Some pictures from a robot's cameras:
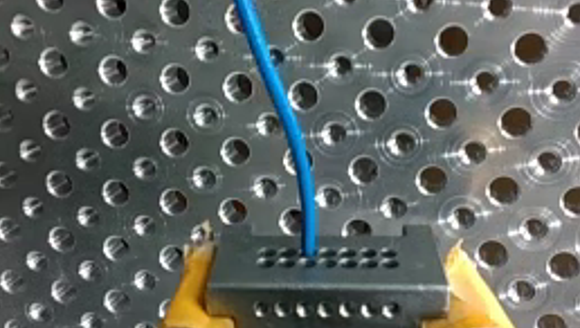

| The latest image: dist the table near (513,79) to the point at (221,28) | 8.4 cm |
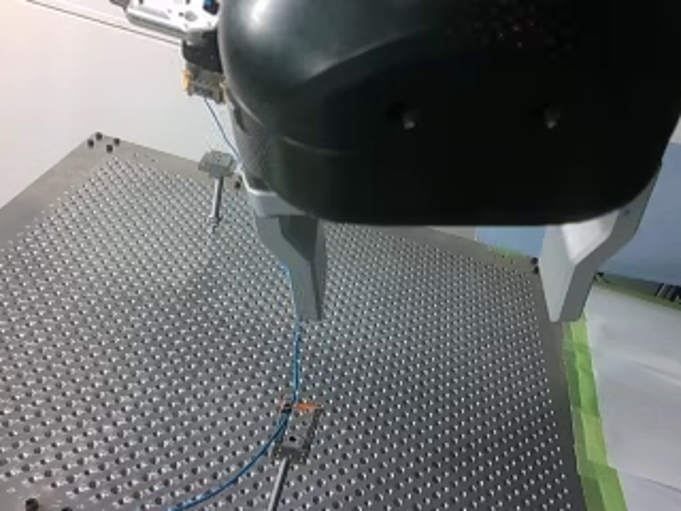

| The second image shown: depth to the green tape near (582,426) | 79.5 cm |
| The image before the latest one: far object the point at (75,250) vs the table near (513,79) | The point at (75,250) |
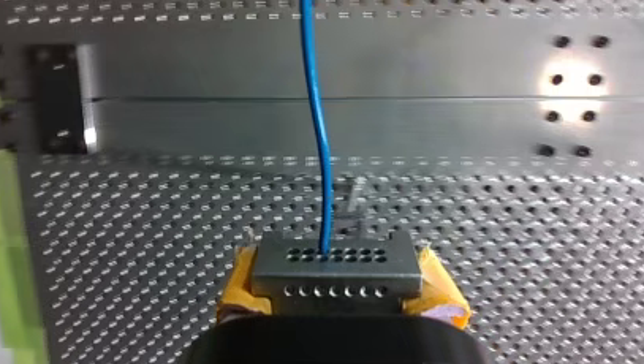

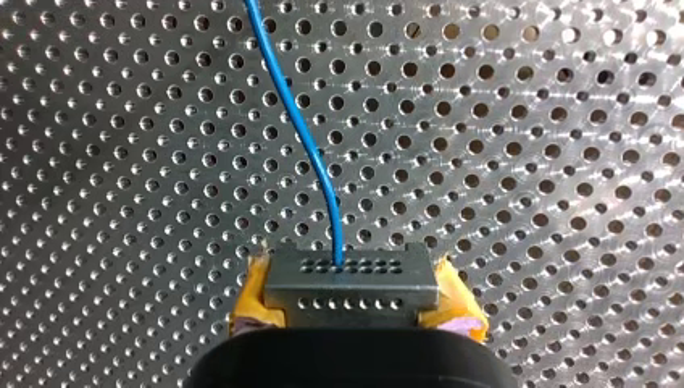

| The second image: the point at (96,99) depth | 162.2 cm |
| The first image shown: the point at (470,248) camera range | 19.9 cm |
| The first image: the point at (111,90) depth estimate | 21.3 cm |
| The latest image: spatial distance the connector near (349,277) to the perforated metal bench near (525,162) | 18.6 cm |
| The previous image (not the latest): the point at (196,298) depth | 48.7 cm |
